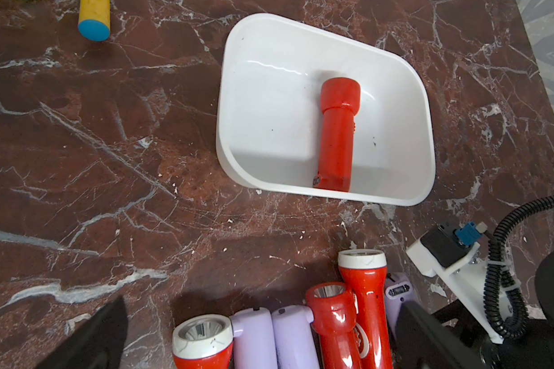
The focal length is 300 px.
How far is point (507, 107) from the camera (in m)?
0.525
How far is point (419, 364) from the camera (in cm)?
8.2
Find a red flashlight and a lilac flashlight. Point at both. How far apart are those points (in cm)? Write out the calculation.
Red flashlight: at (329, 298), depth ≈ 27.8 cm
Lilac flashlight: at (254, 354), depth ≈ 24.8 cm
Offset in the image plane ≈ 7.4 cm
Depth offset = 27.8 − 24.8 = 3.0 cm
Total distance = √(offset in the image plane² + depth offset²) = √(7.4² + 3.0²) = 8.0 cm
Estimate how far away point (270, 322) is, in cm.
26.8
